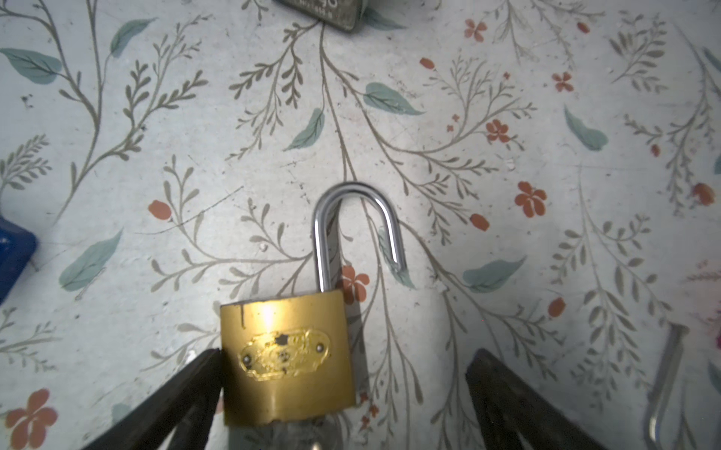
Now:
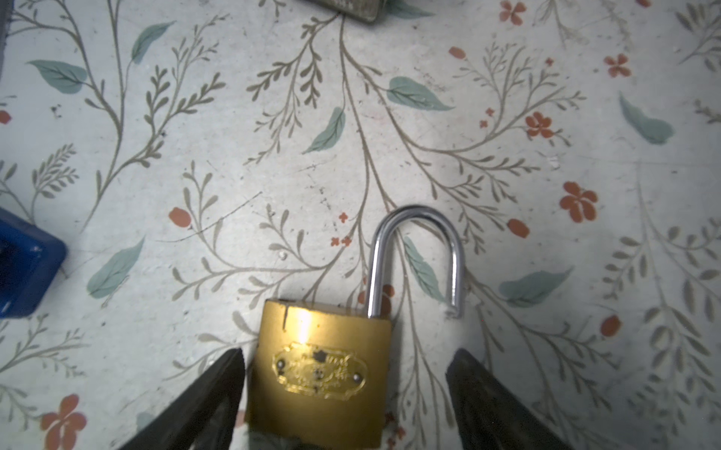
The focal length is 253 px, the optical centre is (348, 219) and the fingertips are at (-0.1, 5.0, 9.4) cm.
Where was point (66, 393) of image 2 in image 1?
[35, 389]
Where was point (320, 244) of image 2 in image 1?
[300, 236]
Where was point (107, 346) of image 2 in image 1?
[81, 339]
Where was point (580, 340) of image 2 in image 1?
[531, 320]
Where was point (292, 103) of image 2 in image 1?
[273, 102]
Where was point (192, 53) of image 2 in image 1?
[174, 50]
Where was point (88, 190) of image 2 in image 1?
[62, 182]
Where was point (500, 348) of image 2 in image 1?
[463, 329]
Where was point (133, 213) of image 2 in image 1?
[111, 206]
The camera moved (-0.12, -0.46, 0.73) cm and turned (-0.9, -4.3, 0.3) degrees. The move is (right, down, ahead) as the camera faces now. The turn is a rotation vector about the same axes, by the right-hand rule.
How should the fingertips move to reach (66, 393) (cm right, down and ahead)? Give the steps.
In image 1: (35, 389)
Lens distortion: small
Without the rotation = (35, 389) rotated by (0.9, 4.3, -0.3) degrees = (82, 371)
Shift in y = 371 − 393 = -22 px
Pixels from centre = 371 − 219 = 152 px
Depth = (focal length × move down − pixels from centre × move ahead) / shift = (253 × (-0.46) − 152 × 0.73) / (-22) = (-116.38 − 110.96) / (-22) = -227.34 / (-22) = 10.3 cm
Right of the camera ≈ -11.5 cm
Down from the camera ≈ 6.7 cm
From the fingertips = (right, down, depth) − fingertips = (-11.5, 6.7, 10.3) − (-0.1, 5.0, 9.4) = (-11.4, 1.7, 0.9) cm
Is that point where the fingertips would close? no
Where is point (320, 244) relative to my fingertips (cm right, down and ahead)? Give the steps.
In image 1: (300, 236)
Lens distortion: small
Without the rotation = (300, 236) rotated by (0.9, 4.3, -0.3) degrees = (320, 232)
Shift in y = 232 − 244 = -12 px
Pixels from centre = 232 − 219 = 13 px
Depth = (focal length × move down − pixels from centre × move ahead) / shift = (253 × (-0.46) − 13 × 0.73) / (-12) = (-116.38 − 9.49) / (-12) = -125.87 / (-12) = 10.5 cm
Right of the camera = (x − centre x) × depth / focal length = (320 − 348) × 10.5 / 253 = -1.2 cm
Down from the camera = (y − centre y) × depth / focal length = (244 − 219) × 10.5 / 253 = 1.0 cm
From the fingertips = (right, down, depth) − fingertips = (-1.2, 1.0, 10.5) − (-0.1, 5.0, 9.4) = (-1.1, -4.0, 1.1) cm
Is that point where the fingertips would close? no
